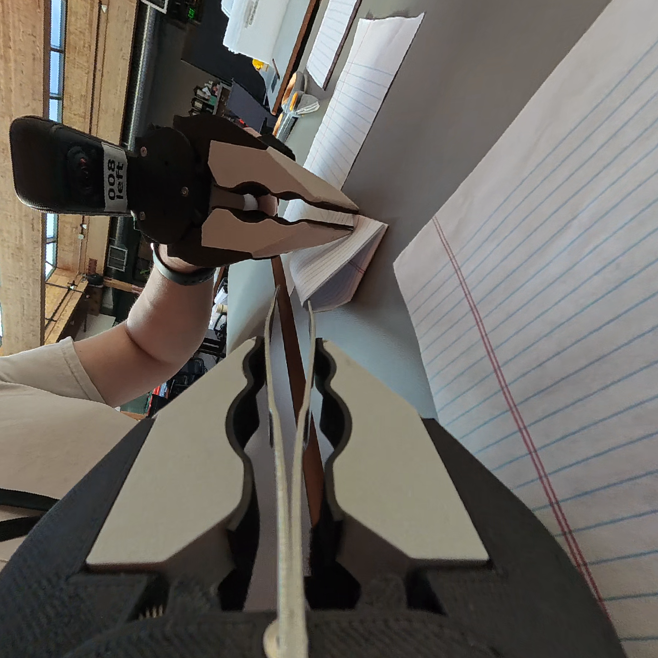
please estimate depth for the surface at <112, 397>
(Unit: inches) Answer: 18.1 in
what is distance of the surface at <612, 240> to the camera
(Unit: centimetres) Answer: 10.2 cm
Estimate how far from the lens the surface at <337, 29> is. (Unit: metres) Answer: 0.388 m
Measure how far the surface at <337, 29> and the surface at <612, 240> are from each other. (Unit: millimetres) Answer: 383 mm
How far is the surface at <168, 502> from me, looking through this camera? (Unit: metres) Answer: 0.067 m
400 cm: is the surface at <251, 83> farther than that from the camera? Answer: yes
